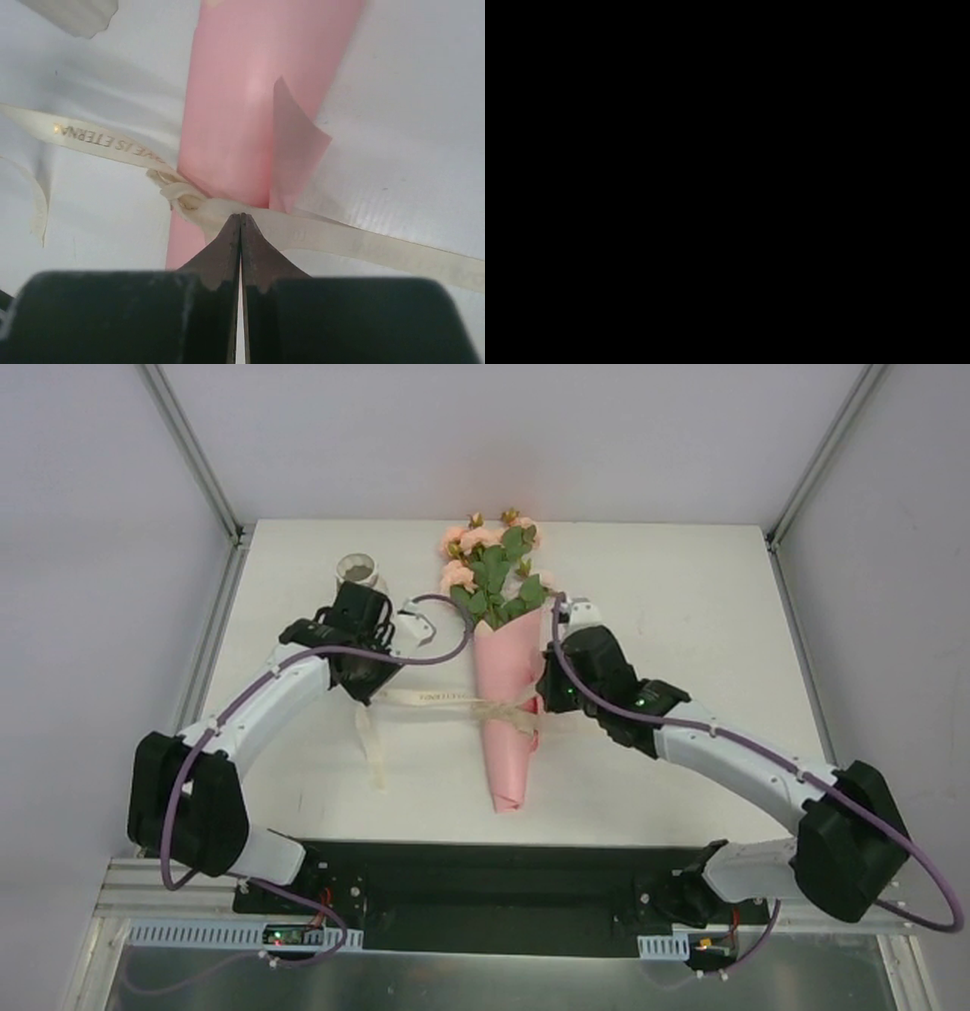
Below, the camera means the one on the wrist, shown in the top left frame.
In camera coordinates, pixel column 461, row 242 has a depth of 23 centimetres.
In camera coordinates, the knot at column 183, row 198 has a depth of 22 centimetres.
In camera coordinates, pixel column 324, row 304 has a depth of 3 centimetres.
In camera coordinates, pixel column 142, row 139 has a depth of 32 centimetres.
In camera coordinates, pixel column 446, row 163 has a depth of 24 centimetres.
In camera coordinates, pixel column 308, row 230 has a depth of 26 centimetres.
